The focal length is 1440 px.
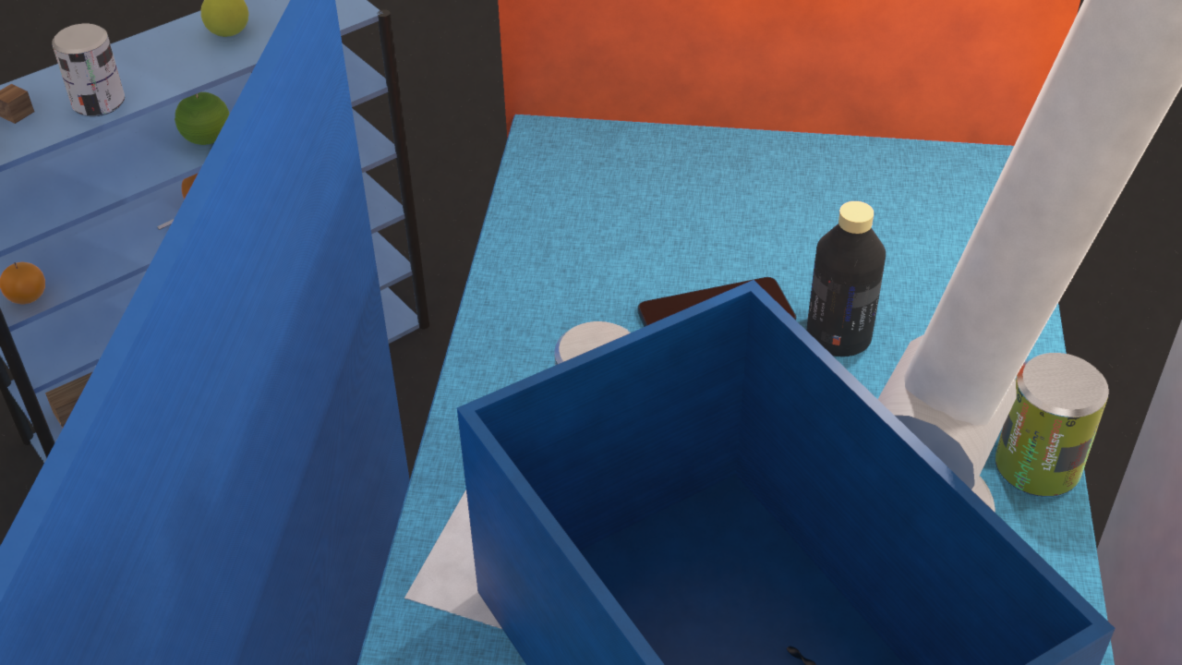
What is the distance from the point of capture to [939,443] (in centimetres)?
107.6

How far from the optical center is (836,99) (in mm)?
1600

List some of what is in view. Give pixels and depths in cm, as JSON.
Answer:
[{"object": "can", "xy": [1051, 424], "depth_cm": 118.2}]

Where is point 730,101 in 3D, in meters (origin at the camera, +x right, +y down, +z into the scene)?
(0.157, -0.260, 1.620)

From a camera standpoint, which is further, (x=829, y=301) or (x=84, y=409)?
(x=829, y=301)

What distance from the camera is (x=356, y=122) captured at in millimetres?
2456

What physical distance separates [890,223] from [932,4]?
232 millimetres

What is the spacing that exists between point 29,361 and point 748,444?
1427mm

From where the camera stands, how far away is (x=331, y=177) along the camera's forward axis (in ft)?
5.43

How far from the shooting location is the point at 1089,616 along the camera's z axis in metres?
0.89

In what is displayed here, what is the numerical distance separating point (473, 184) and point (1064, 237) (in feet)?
7.00

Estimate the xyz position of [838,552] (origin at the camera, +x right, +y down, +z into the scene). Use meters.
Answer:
(0.198, 0.176, 1.149)

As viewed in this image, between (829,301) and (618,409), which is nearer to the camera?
(618,409)

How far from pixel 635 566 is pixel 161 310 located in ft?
1.47

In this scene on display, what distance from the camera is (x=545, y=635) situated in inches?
41.31

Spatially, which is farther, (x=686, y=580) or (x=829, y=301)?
(x=829, y=301)

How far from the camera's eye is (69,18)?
347.2cm

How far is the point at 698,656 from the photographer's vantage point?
1.13 m
